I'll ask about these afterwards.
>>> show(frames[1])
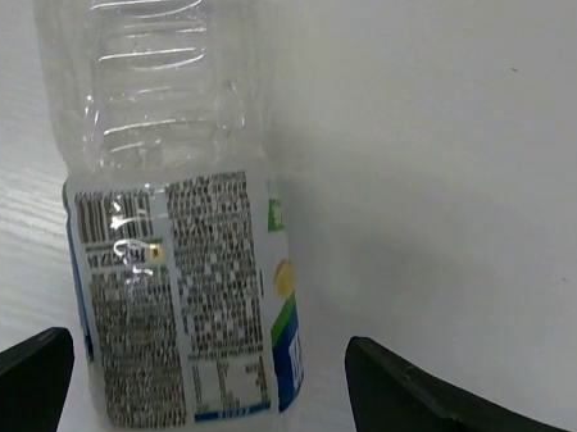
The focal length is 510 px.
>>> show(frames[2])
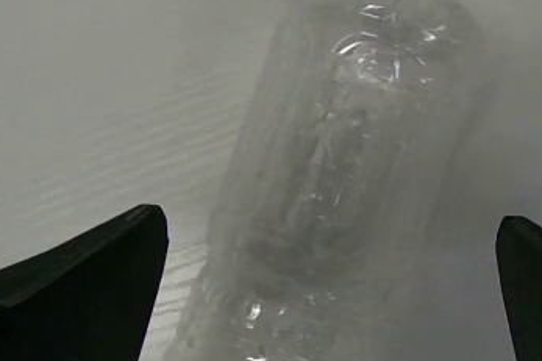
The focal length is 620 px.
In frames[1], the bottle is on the left.
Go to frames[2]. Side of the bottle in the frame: right.
